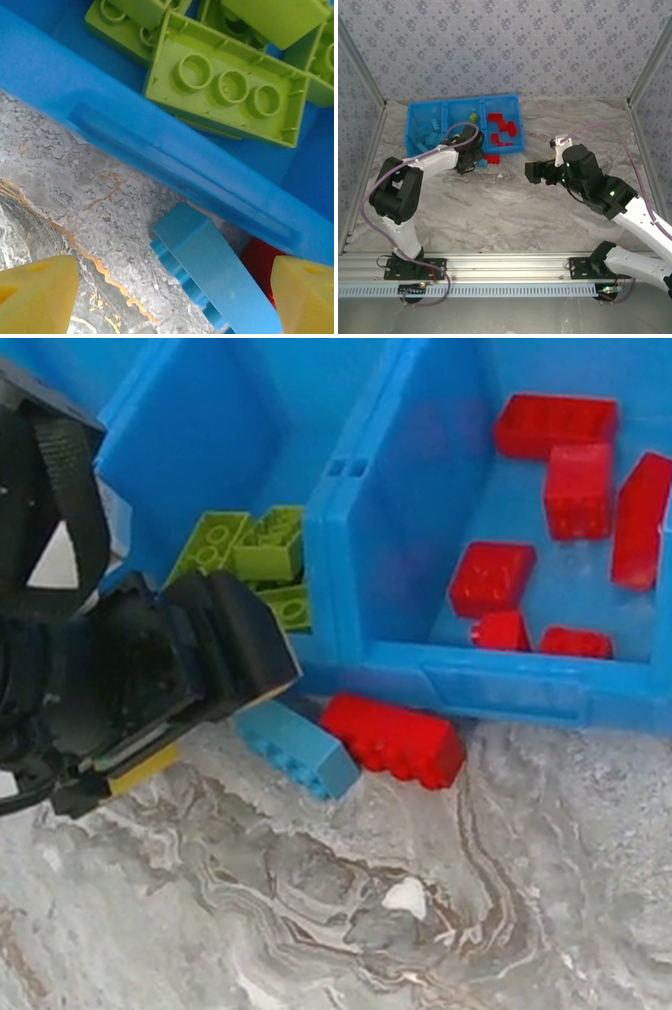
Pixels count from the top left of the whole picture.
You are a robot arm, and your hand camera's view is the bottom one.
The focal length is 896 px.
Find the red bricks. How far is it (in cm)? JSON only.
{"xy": [579, 490], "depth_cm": 45.6}
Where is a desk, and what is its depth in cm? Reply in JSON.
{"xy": [625, 981], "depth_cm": 35.7}
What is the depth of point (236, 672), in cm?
35.5
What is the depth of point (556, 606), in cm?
46.0
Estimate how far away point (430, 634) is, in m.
0.472
